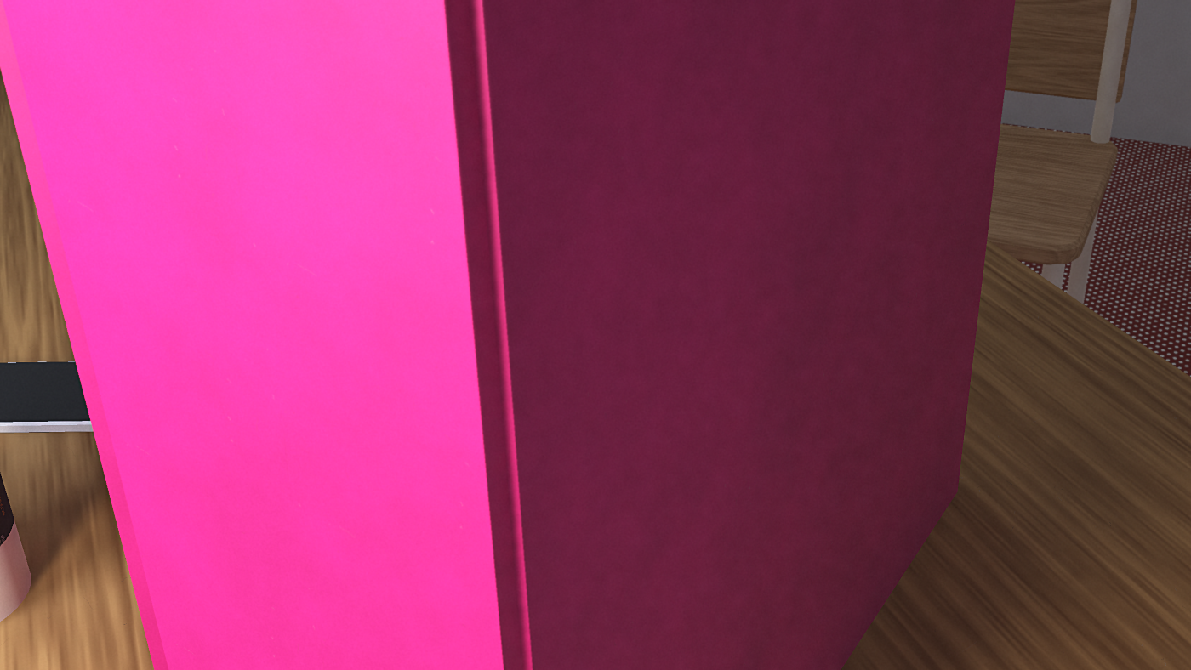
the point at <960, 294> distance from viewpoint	27.5 inches
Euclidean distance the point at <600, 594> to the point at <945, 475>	15.3 inches
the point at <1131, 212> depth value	117.3 inches
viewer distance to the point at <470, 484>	14.2 inches
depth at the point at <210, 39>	13.3 inches
